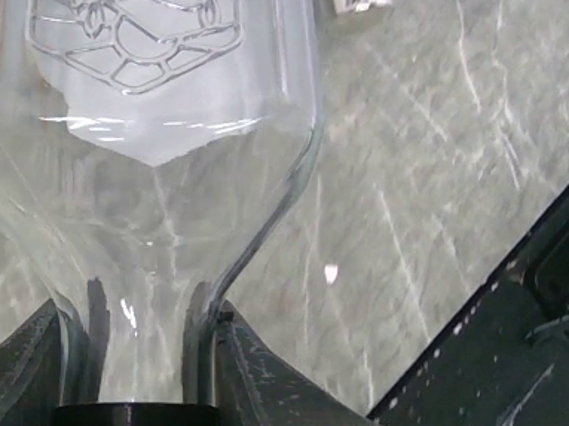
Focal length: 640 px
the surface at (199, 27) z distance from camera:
118 mm
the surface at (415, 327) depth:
387 mm
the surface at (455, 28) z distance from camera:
431 mm
